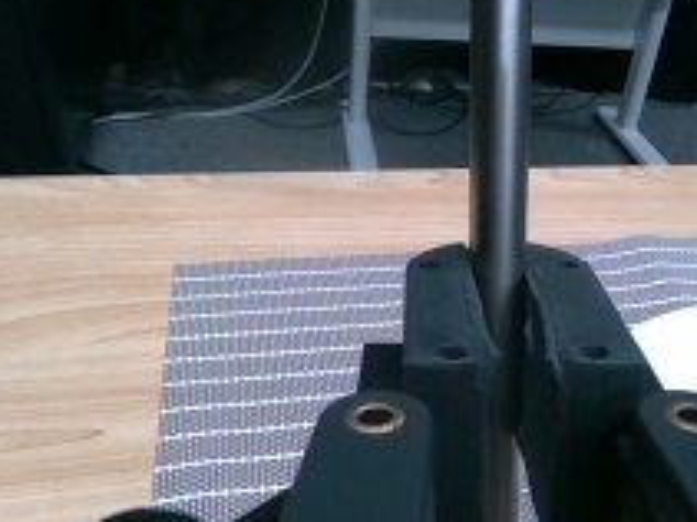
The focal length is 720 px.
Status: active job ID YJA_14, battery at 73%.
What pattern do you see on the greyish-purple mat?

It has thin white stripes running across it.

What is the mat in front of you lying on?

A wooden table

How far back from the lens is the surface at (x=160, y=454) in millimetres?

248 millimetres

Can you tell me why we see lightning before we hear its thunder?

Light travels much faster than sound, so the flash reaches us first.

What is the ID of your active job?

Your status message gives the active job ID as YJA_14.

What is the distance between the camera and the mat near (x=285, y=358) in millimetres?

286 millimetres

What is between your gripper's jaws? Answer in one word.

Rod

